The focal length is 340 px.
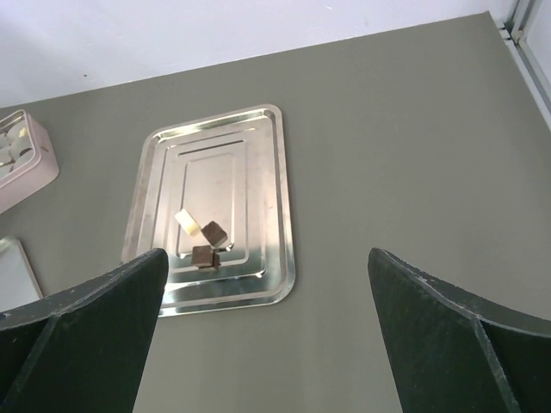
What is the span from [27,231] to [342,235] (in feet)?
1.772

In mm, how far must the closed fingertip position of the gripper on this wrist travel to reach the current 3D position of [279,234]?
314

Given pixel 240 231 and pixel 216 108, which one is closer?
pixel 240 231

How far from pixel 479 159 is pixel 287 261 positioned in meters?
0.291

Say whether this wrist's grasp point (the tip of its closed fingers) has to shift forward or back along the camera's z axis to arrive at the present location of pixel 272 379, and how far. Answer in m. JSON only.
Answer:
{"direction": "forward", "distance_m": 0.225}

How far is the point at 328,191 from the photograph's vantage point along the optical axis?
48.0 centimetres

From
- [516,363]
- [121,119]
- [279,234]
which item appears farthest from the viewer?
[121,119]

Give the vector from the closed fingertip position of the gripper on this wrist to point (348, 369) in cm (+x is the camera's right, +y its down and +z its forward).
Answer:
(8.2, 15.2, 21.2)

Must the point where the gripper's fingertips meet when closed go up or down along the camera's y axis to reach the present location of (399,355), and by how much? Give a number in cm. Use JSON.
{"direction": "down", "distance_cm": 3.0}

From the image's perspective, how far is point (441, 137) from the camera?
48.0 cm

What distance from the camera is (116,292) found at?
10.0cm

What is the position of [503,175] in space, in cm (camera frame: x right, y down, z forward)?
(29.2, -4.4, 42.8)

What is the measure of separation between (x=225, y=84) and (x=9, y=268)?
1.617 ft

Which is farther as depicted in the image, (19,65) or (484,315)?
(19,65)

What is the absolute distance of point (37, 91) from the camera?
0.782m

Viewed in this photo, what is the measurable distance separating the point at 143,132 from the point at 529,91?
64.3 cm

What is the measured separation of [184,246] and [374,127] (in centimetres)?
33.8

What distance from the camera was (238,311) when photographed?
422 millimetres

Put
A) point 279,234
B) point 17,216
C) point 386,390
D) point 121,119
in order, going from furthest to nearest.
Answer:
point 121,119 > point 17,216 > point 279,234 > point 386,390

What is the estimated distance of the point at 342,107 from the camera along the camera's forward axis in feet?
1.817

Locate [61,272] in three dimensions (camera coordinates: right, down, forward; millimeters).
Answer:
(-334, 98, 522)

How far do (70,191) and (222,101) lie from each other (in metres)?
0.324

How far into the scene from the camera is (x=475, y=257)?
1.267 feet

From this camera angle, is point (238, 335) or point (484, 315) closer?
point (484, 315)

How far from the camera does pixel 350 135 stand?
0.521 meters

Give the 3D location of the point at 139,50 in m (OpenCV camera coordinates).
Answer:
(-0.278, -0.324, 0.680)

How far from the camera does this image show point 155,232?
1.691 ft
